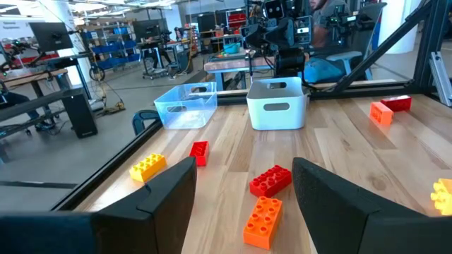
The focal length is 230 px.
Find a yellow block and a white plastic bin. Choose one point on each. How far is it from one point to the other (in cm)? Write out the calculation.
Yellow block: pixel (150, 166), depth: about 42.8 cm
White plastic bin: pixel (277, 99), depth: about 50.4 cm
Difference in the image plane: about 28.8 cm
Depth difference = 50.4 - 42.8 = 7.6 cm
Straight-line distance = sqrt(difference in the image plane^2 + depth difference^2) = sqrt(28.8^2 + 7.6^2) = 29.8 cm
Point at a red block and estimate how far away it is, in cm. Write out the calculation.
Pixel: (273, 180)
Opposite edges: (264, 173), (277, 192)
Size in pixels = sqrt((277 - 264)^2 + (192 - 173)^2) = 23 px
Actual size: about 3.4 cm
Distance = focal length * actual size / size in pixels = 230 * 3.4 / 23 = 34.0 cm
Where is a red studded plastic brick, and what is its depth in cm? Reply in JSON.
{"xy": [397, 103], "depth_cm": 54.2}
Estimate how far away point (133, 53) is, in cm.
479.6
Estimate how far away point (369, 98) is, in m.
0.651
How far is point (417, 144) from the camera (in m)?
0.411
